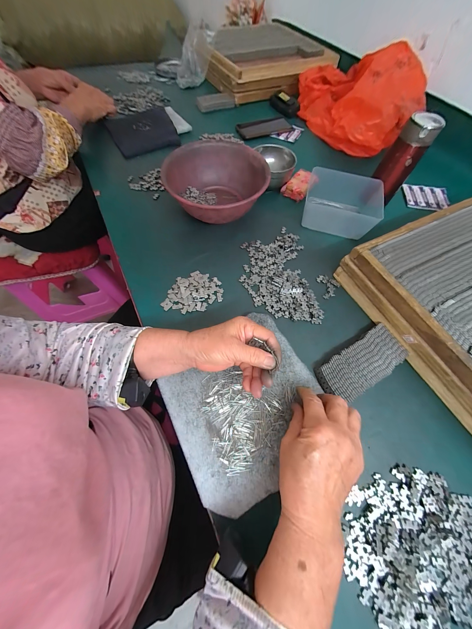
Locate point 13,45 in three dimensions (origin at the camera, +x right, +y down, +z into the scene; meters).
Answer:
(-1.381, -1.670, 1.316)

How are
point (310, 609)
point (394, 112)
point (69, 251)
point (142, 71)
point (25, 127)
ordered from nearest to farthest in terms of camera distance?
1. point (310, 609)
2. point (25, 127)
3. point (394, 112)
4. point (69, 251)
5. point (142, 71)

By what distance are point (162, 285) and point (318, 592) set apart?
1.352 ft

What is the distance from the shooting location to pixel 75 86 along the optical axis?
2.033 feet

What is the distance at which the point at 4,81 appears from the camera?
45.0cm

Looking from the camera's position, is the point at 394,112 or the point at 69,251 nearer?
the point at 394,112

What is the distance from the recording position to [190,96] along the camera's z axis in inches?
31.01

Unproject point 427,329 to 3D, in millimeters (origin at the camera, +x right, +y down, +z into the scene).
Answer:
(265, 20, 293)

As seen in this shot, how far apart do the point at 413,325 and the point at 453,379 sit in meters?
0.084

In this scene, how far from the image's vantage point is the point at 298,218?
0.485 m

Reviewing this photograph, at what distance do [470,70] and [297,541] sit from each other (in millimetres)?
1001

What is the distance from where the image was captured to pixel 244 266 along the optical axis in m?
0.421

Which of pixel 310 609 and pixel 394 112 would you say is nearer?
pixel 310 609

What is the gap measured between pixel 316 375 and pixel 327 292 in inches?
6.39

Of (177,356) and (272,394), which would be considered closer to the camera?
(177,356)

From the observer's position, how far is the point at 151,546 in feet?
0.863

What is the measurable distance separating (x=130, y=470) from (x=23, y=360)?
18.5 centimetres

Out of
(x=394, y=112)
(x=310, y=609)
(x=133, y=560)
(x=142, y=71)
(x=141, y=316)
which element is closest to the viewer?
(x=310, y=609)

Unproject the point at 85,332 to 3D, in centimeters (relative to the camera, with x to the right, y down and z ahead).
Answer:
(-20.8, 2.4, 29.2)

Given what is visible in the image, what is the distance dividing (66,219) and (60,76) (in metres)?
0.416

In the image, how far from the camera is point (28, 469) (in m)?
0.161

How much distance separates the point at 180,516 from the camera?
0.402 metres

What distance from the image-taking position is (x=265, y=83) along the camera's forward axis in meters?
0.711
